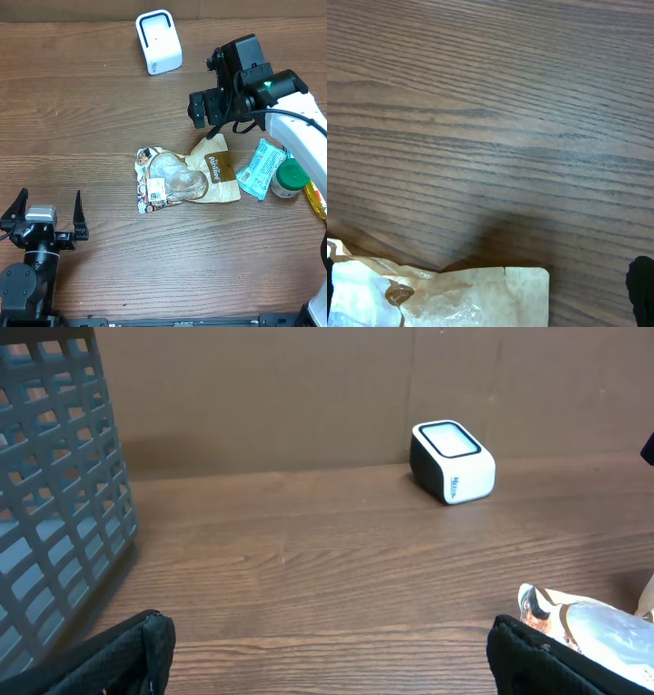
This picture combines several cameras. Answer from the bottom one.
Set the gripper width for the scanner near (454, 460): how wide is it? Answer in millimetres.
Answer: Around 125 mm across.
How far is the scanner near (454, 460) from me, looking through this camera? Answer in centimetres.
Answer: The scanner near (454, 460) sits about 46.8 cm away.
